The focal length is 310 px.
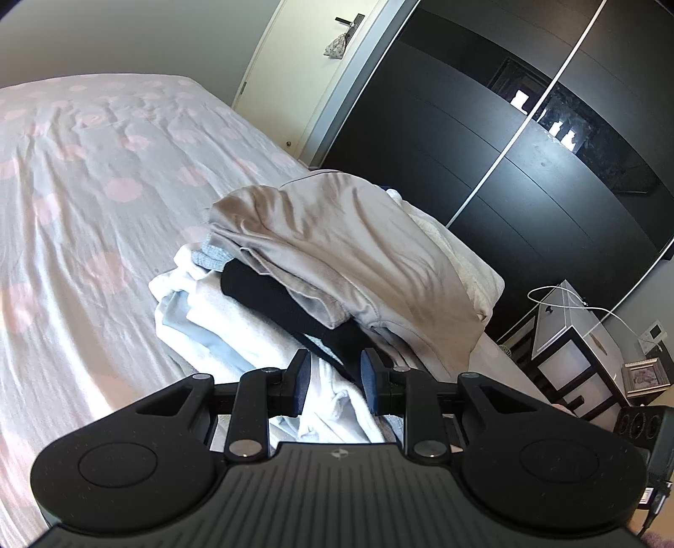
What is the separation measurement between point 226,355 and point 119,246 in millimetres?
226

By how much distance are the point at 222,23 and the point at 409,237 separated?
6.883ft

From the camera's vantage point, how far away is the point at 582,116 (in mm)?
947

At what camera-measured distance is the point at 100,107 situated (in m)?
0.51

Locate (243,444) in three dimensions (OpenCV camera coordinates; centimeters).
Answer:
(-2.1, 3.6, 6.1)

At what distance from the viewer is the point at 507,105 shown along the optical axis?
114.8 cm

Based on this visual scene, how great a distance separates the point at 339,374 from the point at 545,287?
1.51 meters

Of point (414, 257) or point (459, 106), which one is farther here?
point (459, 106)

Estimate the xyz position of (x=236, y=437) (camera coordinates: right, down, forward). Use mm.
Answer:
(-24, 36, 63)

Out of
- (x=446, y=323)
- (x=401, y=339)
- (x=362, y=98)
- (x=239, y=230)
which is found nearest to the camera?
(x=401, y=339)

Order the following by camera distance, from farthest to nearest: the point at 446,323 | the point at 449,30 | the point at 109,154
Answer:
1. the point at 449,30
2. the point at 109,154
3. the point at 446,323

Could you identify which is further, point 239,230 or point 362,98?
point 362,98

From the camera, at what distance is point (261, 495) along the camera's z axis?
4.6 centimetres

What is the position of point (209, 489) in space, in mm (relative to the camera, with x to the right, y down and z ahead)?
(-24, 39, 46)

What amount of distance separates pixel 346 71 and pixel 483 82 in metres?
0.76

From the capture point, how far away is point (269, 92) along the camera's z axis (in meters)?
1.81

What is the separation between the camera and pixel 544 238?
1.26 metres

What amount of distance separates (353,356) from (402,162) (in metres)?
1.55

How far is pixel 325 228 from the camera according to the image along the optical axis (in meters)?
0.27

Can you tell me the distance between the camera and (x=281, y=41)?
161.6cm

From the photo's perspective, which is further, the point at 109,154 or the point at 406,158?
the point at 406,158

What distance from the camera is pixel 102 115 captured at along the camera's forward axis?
19.38 inches

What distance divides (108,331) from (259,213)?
0.20m
